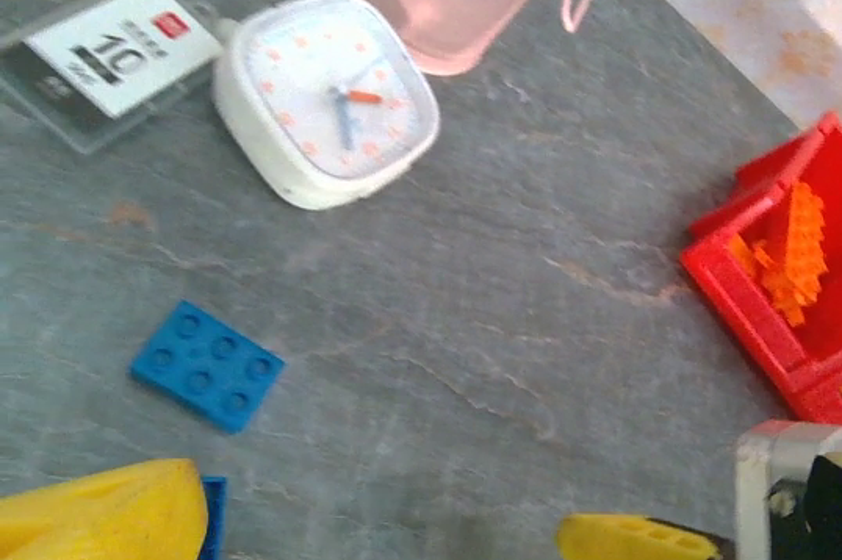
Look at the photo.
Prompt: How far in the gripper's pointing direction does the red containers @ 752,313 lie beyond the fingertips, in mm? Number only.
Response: 276

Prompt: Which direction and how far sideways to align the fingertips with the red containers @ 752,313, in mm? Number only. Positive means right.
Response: 162

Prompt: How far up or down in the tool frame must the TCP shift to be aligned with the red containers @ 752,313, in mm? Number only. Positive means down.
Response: 133

